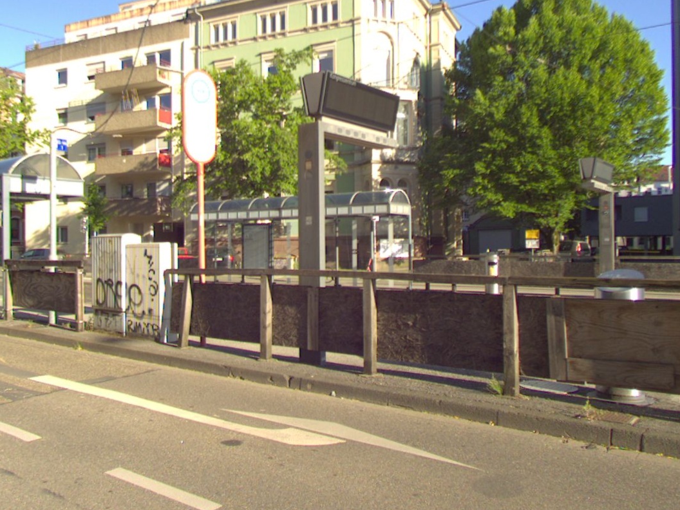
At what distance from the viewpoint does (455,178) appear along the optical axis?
31.5m

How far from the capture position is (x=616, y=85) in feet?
96.8

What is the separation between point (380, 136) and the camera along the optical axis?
812cm

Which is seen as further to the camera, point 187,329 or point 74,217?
point 74,217

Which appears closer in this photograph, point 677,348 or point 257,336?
point 677,348

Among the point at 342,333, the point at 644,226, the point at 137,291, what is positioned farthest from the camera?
the point at 644,226

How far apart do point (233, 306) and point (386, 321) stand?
2.11 m

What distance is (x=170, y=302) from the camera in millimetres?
8614

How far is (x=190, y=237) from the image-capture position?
39865 mm

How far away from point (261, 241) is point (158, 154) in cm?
2126

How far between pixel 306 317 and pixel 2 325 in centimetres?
638

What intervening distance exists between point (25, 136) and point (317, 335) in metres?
41.8

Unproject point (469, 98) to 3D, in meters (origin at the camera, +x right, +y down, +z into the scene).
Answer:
(6.81, -8.10, 35.09)

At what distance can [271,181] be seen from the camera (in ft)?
111

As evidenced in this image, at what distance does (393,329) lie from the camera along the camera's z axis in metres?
6.42

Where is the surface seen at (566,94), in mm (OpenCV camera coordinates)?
(9695, -6742, 28837)

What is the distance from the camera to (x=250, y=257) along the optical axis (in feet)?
75.8

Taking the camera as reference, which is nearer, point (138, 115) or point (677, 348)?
point (677, 348)

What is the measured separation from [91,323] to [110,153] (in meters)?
34.1

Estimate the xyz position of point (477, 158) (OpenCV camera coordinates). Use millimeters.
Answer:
(6551, -4530, 31931)

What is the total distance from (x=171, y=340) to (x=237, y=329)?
1.43m

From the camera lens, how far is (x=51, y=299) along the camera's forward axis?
32.7 ft

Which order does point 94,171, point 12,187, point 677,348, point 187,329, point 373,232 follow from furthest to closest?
1. point 94,171
2. point 373,232
3. point 12,187
4. point 187,329
5. point 677,348
